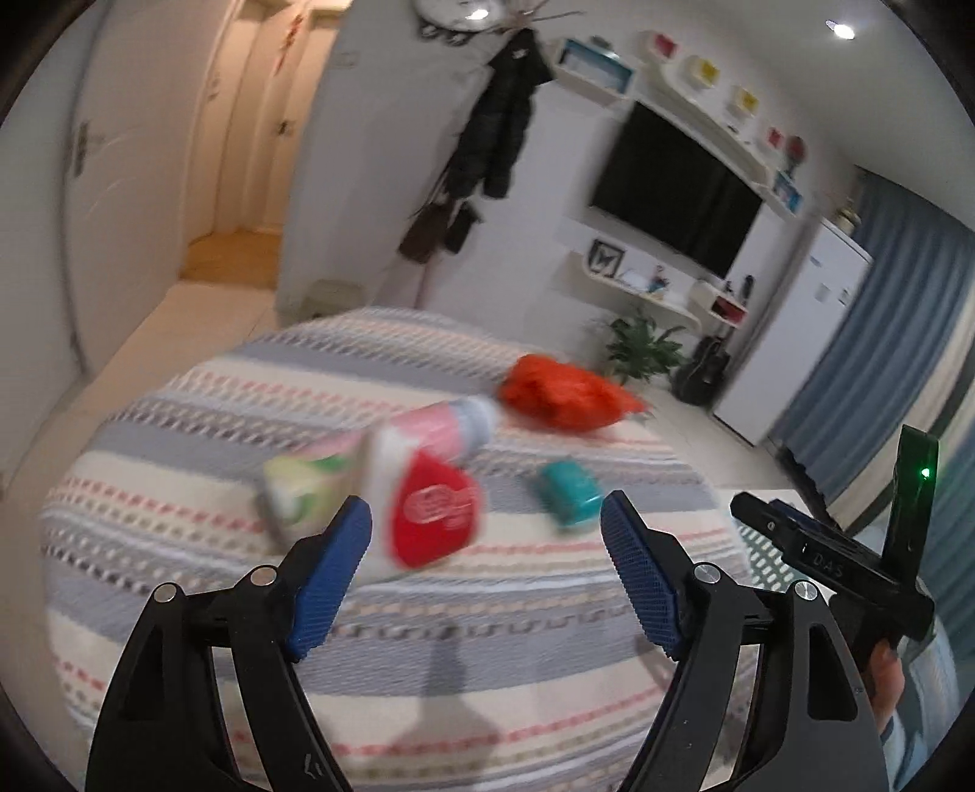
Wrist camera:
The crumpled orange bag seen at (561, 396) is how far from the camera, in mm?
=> 331 millimeters.
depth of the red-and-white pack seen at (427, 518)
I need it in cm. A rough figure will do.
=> 18 centimeters.
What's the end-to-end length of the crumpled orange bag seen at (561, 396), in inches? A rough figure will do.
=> 5 inches.
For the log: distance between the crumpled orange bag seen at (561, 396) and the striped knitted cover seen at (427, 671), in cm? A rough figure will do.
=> 25 centimeters.
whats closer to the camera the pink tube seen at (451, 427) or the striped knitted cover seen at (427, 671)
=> The striped knitted cover.
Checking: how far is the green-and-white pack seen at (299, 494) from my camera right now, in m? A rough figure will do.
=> 0.17 meters.
